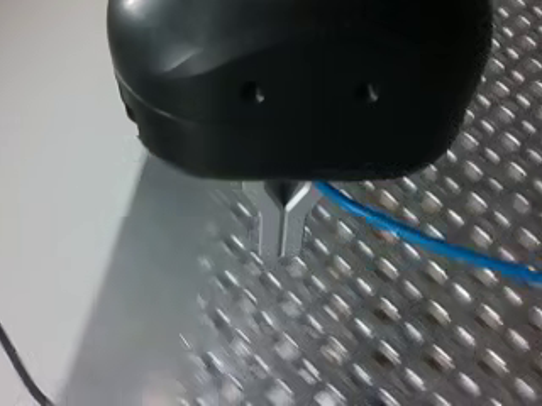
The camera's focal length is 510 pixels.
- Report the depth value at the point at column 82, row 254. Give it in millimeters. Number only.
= 256
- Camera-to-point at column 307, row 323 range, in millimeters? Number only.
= 221
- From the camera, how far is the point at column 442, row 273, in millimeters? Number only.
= 231
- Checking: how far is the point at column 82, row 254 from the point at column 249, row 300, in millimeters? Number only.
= 92
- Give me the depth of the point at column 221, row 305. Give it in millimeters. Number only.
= 230
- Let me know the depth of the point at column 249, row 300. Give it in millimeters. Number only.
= 230
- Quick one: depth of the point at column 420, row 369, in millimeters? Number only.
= 206
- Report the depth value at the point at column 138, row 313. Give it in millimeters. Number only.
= 232
